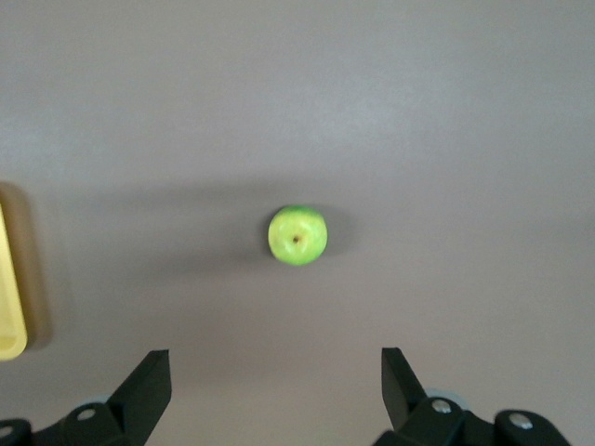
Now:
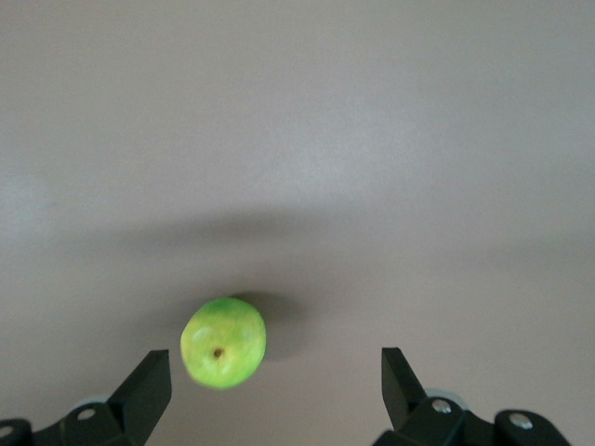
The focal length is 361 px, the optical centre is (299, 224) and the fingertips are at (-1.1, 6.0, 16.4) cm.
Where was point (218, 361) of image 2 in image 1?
[297, 245]
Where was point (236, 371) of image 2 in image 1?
[310, 251]
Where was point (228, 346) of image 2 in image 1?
[304, 234]
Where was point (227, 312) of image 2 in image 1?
[304, 212]
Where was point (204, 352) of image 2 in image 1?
[287, 238]
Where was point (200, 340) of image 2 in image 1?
[285, 229]
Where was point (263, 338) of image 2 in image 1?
[326, 234]
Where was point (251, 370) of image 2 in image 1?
[318, 253]
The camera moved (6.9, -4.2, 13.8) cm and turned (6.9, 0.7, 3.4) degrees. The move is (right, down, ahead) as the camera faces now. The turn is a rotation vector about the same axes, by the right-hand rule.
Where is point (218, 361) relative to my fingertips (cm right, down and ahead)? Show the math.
Same point in image 1: (297, 245)
Lens distortion: small
Corrected for the turn = (297, 245) rotated by (-6.9, -0.7, -3.4) degrees = (295, 289)
Disparity in x = 295 − 218 = 77 px
Pixels from centre = 295 − 299 = -4 px
Depth = (focal length × move right − pixels from centre × move ahead) ÷ disparity = (361 × 6.9 − (-4) × 13.8) ÷ 77 = (2490.9 − (-55.2)) ÷ 77 = 2546.1 ÷ 77 = 33.1 cm
Right of the camera ≈ -7.5 cm
Down from the camera ≈ 12.7 cm
Offset = (right, down, depth) − fingertips = (-7.5, 12.7, 33.1) − (-1.1, 6.0, 16.4) = (-6.4, 6.7, 16.7) cm
Between the fingers? no
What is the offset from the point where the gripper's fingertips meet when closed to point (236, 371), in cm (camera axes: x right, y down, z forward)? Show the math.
Same point in image 1: (310, 251)
Lens distortion: small
Corrected for the turn = (310, 251) rotated by (-6.9, -0.7, -3.4) degrees = (309, 295)
Disparity in y = 295 − 371 = -76 px
Pixels from centre = 295 − 224 = 71 px
Depth = (focal length × move down − pixels from centre × move ahead) ÷ disparity = (361 × (-4.2) − 71 × 13.8) ÷ (-76) = (-1516.2 − 979.8) ÷ (-76) = -2496 ÷ (-76) = 32.8 cm
Right of the camera = (x − centre x) × depth ÷ focal length = (236 − 299) × 32.8 ÷ 361 = -5.7 cm
Down from the camera = (y − centre y) × depth ÷ focal length = (371 − 224) × 32.8 ÷ 361 = 13.4 cm
Offset = (right, down, depth) − fingertips = (-5.7, 13.4, 32.8) − (-1.1, 6.0, 16.4) = (-4.6, 7.4, 16.4) cm
Between the fingers? no
